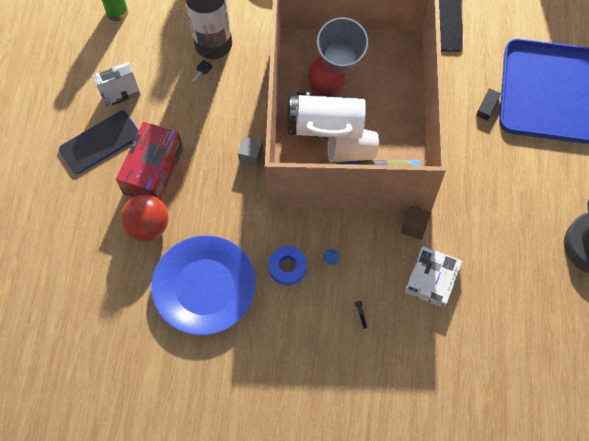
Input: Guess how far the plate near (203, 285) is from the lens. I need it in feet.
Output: 4.9 feet
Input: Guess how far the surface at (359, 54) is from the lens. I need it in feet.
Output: 5.1 feet
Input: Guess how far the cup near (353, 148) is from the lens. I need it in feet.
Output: 4.9 feet
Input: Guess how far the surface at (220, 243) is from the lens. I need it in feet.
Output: 5.0 feet
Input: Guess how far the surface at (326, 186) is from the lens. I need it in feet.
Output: 4.8 feet
